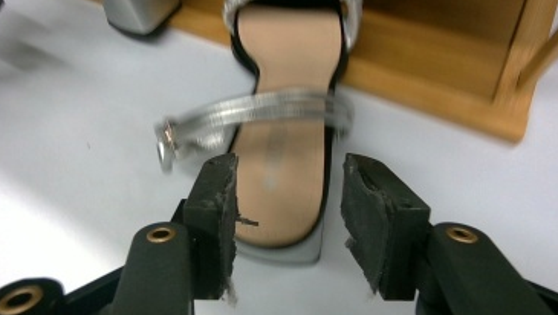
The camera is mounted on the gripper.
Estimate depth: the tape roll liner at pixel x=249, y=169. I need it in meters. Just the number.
Not in the image
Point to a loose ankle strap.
x=259, y=113
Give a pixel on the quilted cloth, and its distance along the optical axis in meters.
Not in the image
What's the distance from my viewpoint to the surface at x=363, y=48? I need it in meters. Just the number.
0.254
